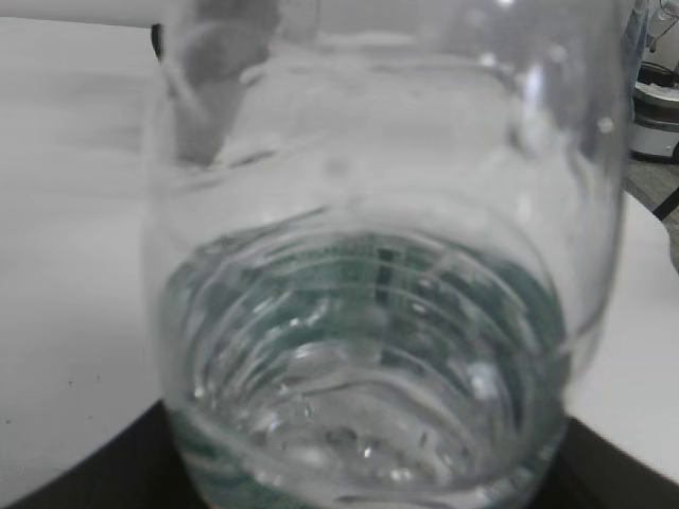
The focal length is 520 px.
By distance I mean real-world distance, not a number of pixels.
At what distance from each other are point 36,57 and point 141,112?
0.529 ft

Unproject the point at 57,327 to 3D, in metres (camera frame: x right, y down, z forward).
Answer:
(-0.104, 0.033, 0.195)

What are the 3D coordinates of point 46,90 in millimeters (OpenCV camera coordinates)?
(-218, -109, 391)

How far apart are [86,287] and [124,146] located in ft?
0.453

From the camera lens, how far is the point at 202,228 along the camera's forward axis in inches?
9.87

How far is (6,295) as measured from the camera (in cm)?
20.6

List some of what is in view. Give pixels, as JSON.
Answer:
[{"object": "bottle", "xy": [371, 318]}]

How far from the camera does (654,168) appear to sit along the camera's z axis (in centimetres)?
206.5

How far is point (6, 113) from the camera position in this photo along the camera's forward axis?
351 mm

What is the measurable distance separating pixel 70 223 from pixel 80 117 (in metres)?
0.139

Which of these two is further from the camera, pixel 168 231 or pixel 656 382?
pixel 168 231

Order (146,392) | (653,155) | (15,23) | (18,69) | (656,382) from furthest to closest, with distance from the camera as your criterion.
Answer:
(653,155), (15,23), (18,69), (656,382), (146,392)

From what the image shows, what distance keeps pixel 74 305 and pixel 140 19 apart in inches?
19.75

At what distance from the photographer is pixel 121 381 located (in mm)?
177

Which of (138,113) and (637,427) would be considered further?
(138,113)

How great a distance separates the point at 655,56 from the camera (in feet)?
6.851

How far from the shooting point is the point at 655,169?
2.066 meters

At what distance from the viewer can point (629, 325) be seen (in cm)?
23.0
